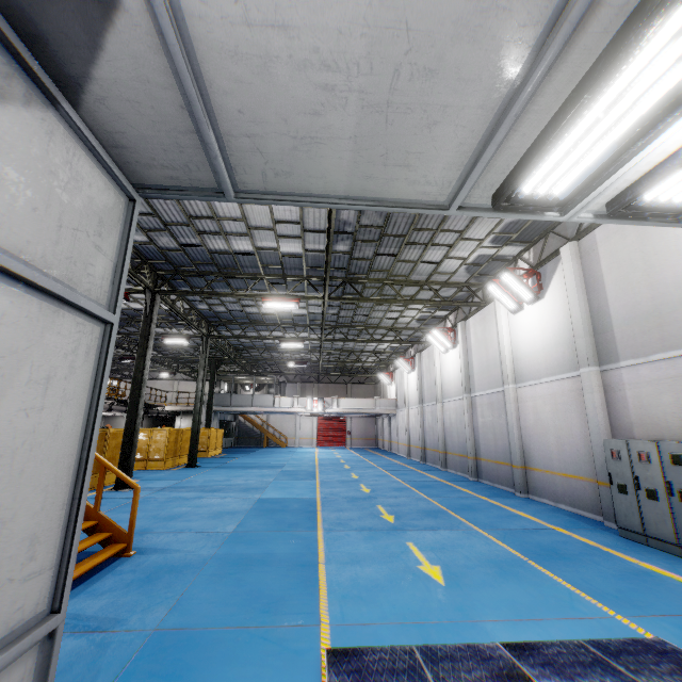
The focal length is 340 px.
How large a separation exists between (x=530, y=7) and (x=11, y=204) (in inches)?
104

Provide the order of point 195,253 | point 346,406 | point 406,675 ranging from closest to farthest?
point 406,675 < point 195,253 < point 346,406

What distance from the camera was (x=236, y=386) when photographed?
4406 centimetres

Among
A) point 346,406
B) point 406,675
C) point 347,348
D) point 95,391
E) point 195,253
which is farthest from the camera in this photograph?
point 346,406

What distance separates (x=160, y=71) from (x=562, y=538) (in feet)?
34.0

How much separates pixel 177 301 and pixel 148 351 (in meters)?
5.39

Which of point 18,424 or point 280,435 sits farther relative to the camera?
point 280,435

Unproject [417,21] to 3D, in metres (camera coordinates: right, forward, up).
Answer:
(0.36, 1.62, 1.51)

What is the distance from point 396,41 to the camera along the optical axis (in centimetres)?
170

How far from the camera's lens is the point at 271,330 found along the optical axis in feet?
81.1

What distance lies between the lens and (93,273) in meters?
2.32

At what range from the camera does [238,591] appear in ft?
16.7

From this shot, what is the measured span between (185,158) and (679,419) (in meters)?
10.2

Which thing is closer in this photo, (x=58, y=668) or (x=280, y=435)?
(x=58, y=668)

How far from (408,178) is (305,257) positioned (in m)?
11.8

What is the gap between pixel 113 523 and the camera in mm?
6582

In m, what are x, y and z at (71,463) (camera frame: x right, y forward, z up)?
(-1.71, 2.17, -0.78)

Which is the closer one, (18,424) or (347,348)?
(18,424)

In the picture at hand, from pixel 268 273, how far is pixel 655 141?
47.6 feet

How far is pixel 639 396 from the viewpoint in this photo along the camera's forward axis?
8281mm

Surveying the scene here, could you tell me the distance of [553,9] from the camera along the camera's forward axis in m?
1.56

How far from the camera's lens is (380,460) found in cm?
2586

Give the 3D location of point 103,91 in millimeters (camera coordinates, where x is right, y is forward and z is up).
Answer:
(-1370, 1970, 1443)
